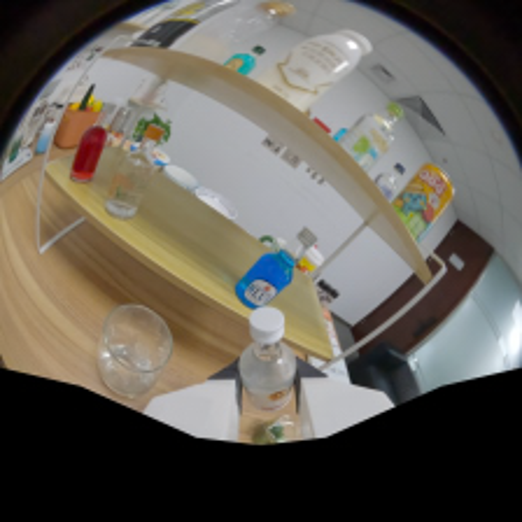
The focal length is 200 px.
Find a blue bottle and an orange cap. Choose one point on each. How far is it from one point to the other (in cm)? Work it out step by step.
Blue bottle: pixel (273, 273), depth ≈ 19.3 cm
Orange cap: pixel (154, 133), depth ≈ 13.5 cm
Gap across the image ≈ 16.4 cm
Depth gap = 19.3 − 13.5 = 5.8 cm
Total distance = √(gap across the image² + depth gap²) = √(16.4² + 5.8²) = 17.4 cm
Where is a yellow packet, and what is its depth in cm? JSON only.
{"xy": [427, 203], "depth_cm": 14.6}
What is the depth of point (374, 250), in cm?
219.7
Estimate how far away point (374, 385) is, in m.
1.23
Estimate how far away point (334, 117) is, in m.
1.47
